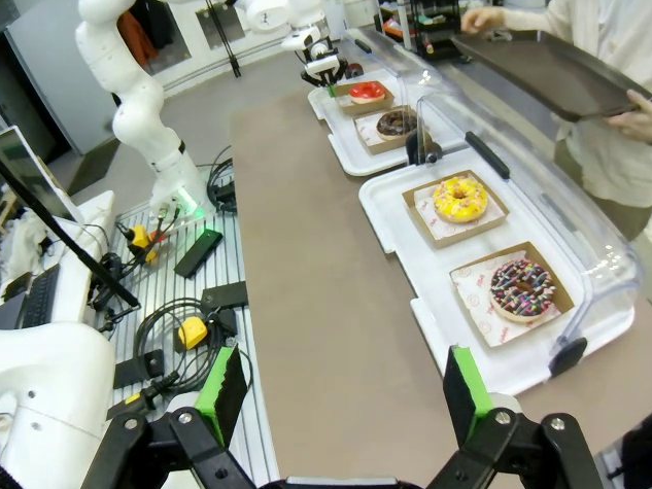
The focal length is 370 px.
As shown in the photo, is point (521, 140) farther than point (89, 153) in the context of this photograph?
No

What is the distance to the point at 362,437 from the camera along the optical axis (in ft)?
1.412

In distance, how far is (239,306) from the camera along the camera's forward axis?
2.611 feet

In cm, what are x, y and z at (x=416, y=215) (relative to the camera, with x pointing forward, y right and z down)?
(62.8, 15.5, -5.0)

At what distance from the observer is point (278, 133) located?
0.957 m

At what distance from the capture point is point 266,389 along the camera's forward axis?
505mm

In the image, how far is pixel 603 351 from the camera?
40.2cm

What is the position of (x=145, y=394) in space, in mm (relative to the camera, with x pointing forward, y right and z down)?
(657, -368, 304)

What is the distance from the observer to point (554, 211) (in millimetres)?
343

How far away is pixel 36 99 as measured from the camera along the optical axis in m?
3.320

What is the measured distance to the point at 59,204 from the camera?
32.56 inches

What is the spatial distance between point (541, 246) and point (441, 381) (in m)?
0.275

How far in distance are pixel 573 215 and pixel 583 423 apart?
0.266m

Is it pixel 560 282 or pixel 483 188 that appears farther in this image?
pixel 483 188

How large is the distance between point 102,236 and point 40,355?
84.6cm

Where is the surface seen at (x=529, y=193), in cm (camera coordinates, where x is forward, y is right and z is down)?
(36.6, 22.4, -5.8)

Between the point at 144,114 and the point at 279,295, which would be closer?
the point at 279,295

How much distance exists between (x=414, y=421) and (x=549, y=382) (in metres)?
0.187

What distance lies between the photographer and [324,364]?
511mm

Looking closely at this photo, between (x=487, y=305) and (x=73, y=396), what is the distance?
0.534 metres

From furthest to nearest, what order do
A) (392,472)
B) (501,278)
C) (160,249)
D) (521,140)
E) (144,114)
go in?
(160,249) → (144,114) → (501,278) → (521,140) → (392,472)

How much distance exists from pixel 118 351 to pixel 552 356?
0.899m

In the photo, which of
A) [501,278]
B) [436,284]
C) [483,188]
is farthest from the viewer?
[483,188]
